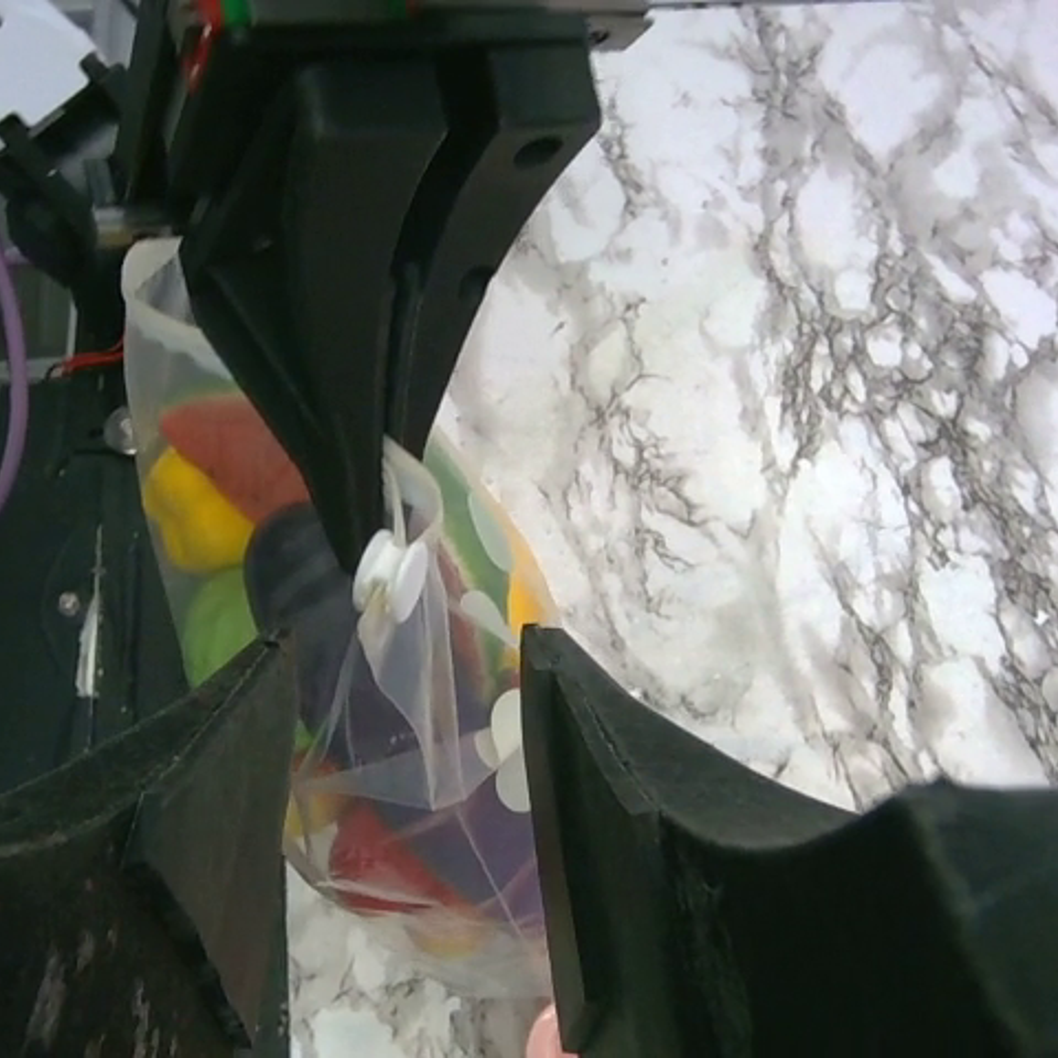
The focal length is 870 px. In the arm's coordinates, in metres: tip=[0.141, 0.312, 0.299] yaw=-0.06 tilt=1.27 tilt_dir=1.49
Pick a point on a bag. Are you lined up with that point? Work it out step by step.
Bag: pixel (408, 728)
Going straight down, the gripper lands at: (414, 709)
Offset right in the picture ≈ -0.002 m
Offset up in the picture ≈ -0.002 m
Picture right, in the arm's axes = (cos(yaw), sin(yaw)) = (cos(-0.06), sin(-0.06)) = (0.998, -0.060)
Picture up, in the arm's axes = (-sin(yaw), cos(yaw)) = (0.060, 0.998)
Move = offset right × picture right + offset up × picture up = -0.002 × (0.998, -0.060) + (-0.002) × (0.060, 0.998) = (-0.002, -0.002) m
New position = tip + move = (0.141, 0.312) + (-0.002, -0.002) = (0.139, 0.310) m
Length of the move = √((-0.002)² + (-0.002)²) = 0.003 m
Lined up (within 0.02 m)? 0.003 < 0.02, so yes
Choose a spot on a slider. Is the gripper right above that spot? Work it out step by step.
Slider: pixel (389, 578)
Going straight down, the gripper lands at: (414, 709)
Offset right in the picture ≈ -0.005 m
Offset up in the picture ≈ 0.018 m
Picture right, in the arm's axes = (cos(yaw), sin(yaw)) = (cos(-0.06), sin(-0.06)) = (0.998, -0.060)
Picture up, in the arm's axes = (-sin(yaw), cos(yaw)) = (0.060, 0.998)
Move = offset right × picture right + offset up × picture up = -0.005 × (0.998, -0.060) + 0.018 × (0.060, 0.998) = (-0.004, 0.018) m
New position = tip + move = (0.141, 0.312) + (-0.004, 0.018) = (0.137, 0.330) m
Length of the move = √((-0.004)² + 0.018²) = 0.018 m
Lined up (within 0.02 m)? 0.018 < 0.02, so yes
